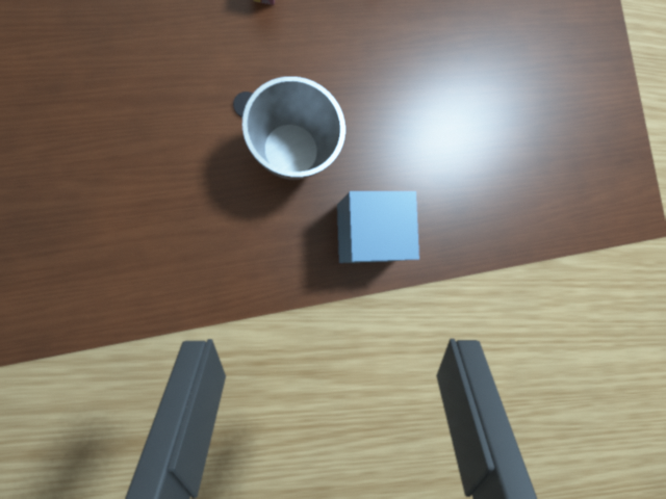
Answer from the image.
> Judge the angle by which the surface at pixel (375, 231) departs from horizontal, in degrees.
0
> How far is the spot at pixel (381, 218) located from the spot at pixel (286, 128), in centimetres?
9.2
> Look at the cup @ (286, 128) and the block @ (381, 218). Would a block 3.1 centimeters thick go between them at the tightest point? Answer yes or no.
no
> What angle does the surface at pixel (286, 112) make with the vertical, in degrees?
15
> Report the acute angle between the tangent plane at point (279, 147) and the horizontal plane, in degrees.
0
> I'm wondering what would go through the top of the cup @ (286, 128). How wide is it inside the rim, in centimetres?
5.2
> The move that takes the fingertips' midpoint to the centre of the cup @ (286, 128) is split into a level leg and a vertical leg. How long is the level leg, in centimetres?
11.0
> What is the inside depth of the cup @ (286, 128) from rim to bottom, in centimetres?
4.0
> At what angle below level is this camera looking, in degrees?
80
